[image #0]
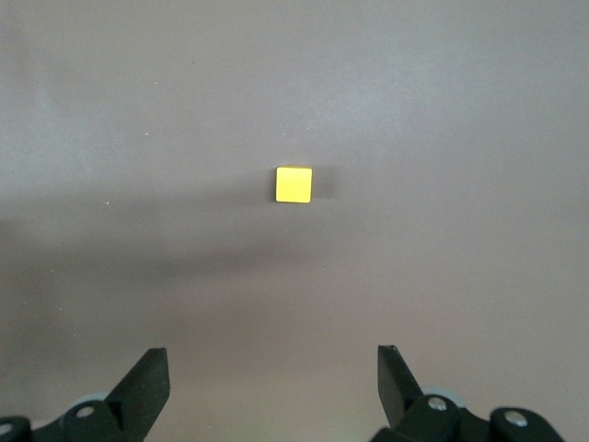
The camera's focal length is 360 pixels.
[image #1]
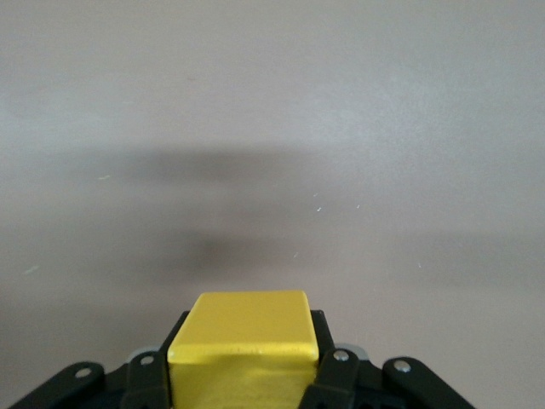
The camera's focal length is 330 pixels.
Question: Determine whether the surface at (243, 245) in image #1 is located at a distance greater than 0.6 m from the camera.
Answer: no

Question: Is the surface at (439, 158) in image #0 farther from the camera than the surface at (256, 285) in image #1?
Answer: yes

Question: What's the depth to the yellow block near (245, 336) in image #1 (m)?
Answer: 0.114

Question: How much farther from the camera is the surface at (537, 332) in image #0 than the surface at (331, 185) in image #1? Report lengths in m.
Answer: 0.301

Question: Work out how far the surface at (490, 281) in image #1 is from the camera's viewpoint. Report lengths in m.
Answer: 0.313

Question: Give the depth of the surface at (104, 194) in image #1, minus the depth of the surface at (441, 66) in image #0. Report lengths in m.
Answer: -0.197

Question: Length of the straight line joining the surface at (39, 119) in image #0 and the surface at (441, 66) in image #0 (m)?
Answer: 0.618

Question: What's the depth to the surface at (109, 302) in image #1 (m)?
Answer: 0.338

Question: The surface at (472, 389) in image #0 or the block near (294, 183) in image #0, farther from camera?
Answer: surface at (472, 389) in image #0

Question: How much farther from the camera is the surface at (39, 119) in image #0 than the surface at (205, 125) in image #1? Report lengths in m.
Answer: 0.251

